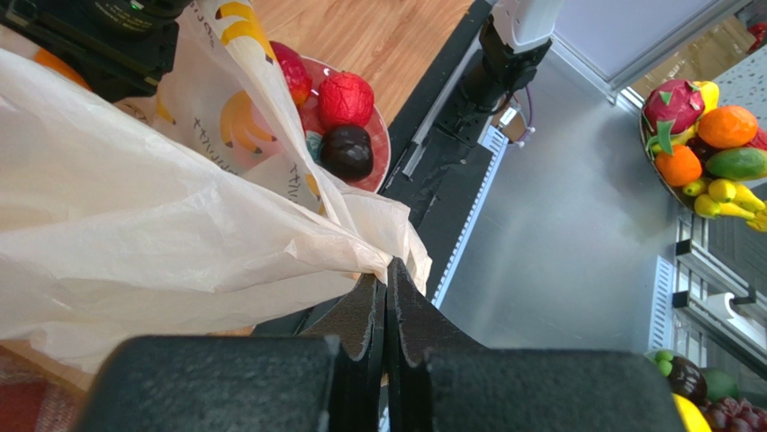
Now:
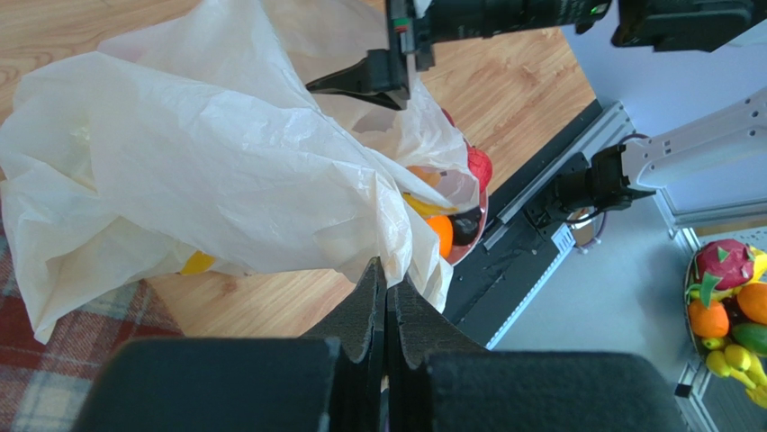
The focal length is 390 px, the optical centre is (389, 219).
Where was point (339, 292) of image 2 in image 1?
[246, 272]
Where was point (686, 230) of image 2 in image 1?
[625, 91]
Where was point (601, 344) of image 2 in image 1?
[577, 231]
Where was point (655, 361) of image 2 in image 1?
[644, 229]
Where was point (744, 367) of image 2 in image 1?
[731, 196]
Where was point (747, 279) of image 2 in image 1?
[700, 110]
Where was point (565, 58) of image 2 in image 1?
out of view
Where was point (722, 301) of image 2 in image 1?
[686, 143]
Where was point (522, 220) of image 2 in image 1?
[438, 134]
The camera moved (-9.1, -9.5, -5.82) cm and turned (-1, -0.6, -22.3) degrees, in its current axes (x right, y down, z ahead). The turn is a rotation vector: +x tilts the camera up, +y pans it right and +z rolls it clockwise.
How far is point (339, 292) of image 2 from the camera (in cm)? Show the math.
Match in image 1: (246, 272)
Lens distortion: small
With the camera's turn undone = (246, 272) rotated by (1, 0.6, 22.3) degrees = (243, 208)
Disparity in x = 243 - 339 = -96 px
Pixels from centre = 243 - 389 = -146 px
Depth = (focal length × move right - pixels from centre × move ahead) / disparity = (390 × (-9.1) - (-146) × (-5.82)) / (-96) = (-3549 - 849.72) / (-96) = -4398.72 / (-96) = 45.8 cm
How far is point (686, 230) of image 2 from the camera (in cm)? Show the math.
Match in image 1: (625, 91)
Lens distortion: small
With the camera's turn undone = (625, 91) rotated by (1, 0.6, 22.3) degrees = (664, 184)
Disparity in y = 184 - 230 = -46 px
Pixels from centre = 184 - 219 = -35 px
Depth = (focal length × move down - pixels from centre × move ahead) / disparity = (390 × (-9.5) - (-35) × (-5.82)) / (-46) = (-3705 - 203.7) / (-46) = -3908.7 / (-46) = 85.0 cm
